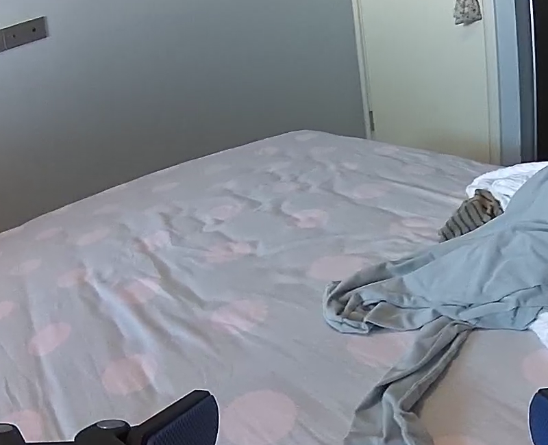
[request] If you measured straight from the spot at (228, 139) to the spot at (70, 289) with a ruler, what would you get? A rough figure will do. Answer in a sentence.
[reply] The segment joining the spot at (228, 139) and the spot at (70, 289) has a length of 5ft.
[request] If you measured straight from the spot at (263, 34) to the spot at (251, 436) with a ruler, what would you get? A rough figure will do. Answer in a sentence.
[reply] The segment joining the spot at (263, 34) and the spot at (251, 436) has a length of 7ft.
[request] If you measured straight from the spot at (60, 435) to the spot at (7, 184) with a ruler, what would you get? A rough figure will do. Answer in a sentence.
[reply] The segment joining the spot at (60, 435) and the spot at (7, 184) has a length of 5ft.
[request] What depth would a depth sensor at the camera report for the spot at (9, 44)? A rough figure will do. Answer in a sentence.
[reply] The depth at the spot at (9, 44) is 5ft.
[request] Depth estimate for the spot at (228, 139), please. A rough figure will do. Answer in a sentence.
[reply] The z-distance from the camera to the spot at (228, 139) is 7ft.
